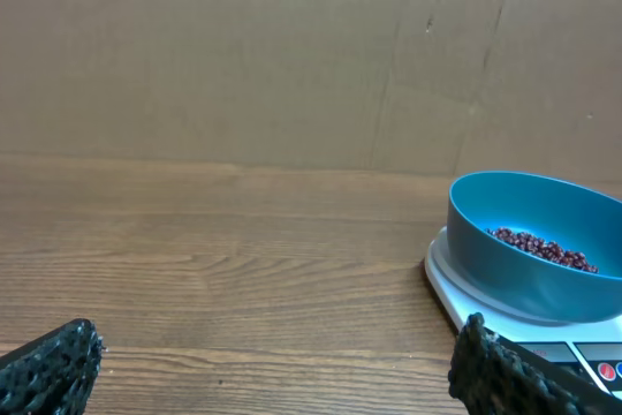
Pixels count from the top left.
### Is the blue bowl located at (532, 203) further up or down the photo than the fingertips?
The blue bowl located at (532, 203) is further up in the photo.

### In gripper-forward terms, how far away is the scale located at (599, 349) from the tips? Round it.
0.14 meters.

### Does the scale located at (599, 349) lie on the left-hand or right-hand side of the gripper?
right

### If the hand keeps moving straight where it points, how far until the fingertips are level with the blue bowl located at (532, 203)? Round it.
Around 0.28 meters forward.

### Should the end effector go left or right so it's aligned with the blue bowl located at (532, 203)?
Looks like right.

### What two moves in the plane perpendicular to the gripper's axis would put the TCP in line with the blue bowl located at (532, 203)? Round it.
It's 0.26 meters right and 0.09 meters down.

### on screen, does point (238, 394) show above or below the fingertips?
Point (238, 394) appears below the fingertips in the frame.

